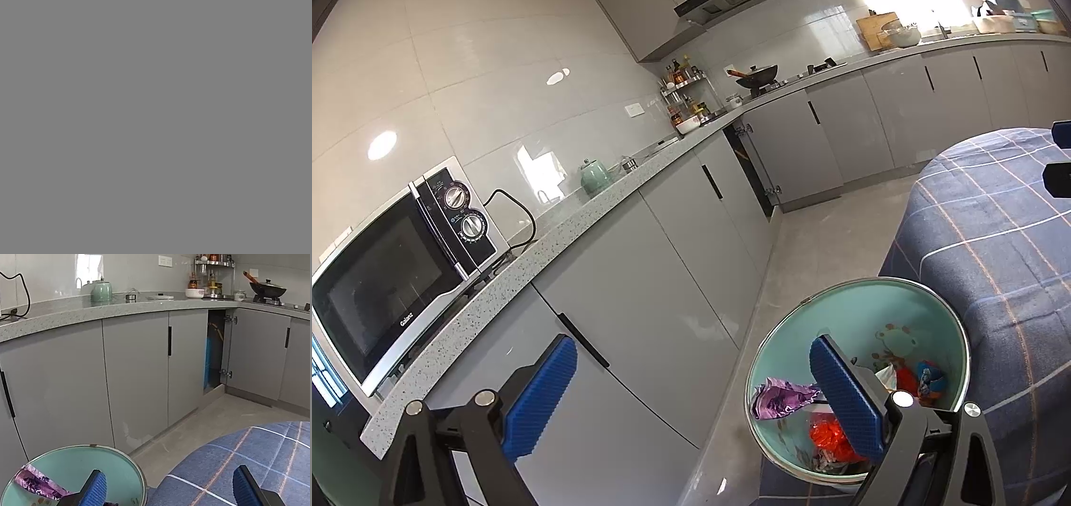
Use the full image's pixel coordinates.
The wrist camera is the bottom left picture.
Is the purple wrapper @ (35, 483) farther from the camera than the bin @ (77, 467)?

No

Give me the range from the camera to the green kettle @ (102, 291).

Approximately 1.329 m

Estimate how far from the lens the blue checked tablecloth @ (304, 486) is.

Approximately 0.259 m

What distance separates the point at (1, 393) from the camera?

Approximately 0.598 m

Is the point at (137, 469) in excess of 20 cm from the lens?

Yes

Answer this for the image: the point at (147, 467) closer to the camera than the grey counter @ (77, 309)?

No

